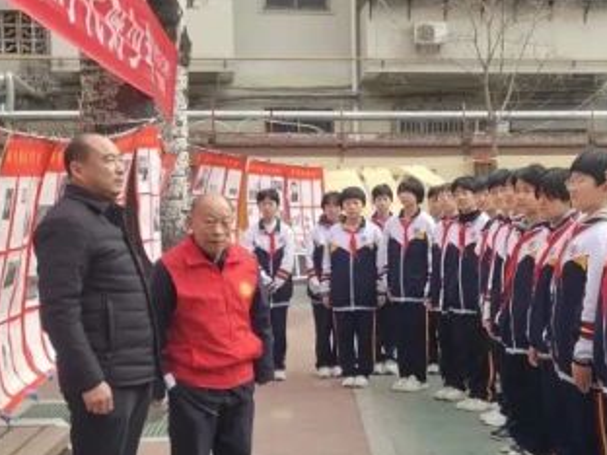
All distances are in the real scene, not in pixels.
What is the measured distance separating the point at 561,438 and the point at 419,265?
433 cm

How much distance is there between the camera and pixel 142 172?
7.08 m

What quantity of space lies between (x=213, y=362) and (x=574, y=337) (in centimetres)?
186

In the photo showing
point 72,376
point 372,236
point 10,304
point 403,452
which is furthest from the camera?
point 372,236

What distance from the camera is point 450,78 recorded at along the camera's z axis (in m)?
24.2

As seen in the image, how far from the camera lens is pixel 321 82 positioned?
24.3m

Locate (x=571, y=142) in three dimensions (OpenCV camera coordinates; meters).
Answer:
(5.34, -1.70, 21.03)

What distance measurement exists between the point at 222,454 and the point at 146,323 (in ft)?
3.34

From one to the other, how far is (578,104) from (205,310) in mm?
21328

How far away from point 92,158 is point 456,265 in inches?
210

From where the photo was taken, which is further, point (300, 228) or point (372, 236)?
point (300, 228)

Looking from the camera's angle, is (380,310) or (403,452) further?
(380,310)

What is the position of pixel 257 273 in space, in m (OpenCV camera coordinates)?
(-0.22, 0.22, 5.27)

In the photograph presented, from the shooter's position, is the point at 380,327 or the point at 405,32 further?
the point at 405,32

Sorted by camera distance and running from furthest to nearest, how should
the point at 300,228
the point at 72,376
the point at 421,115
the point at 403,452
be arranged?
the point at 421,115, the point at 300,228, the point at 403,452, the point at 72,376

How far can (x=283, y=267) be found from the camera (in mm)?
10554

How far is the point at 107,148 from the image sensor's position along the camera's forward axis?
4.30 meters

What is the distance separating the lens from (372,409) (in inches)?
345

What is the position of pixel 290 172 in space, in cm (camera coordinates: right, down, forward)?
(-15, -70, 1376)

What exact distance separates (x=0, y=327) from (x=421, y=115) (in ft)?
54.0

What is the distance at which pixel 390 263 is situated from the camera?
10194 millimetres

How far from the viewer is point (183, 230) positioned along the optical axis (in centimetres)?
827

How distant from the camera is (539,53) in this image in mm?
24126
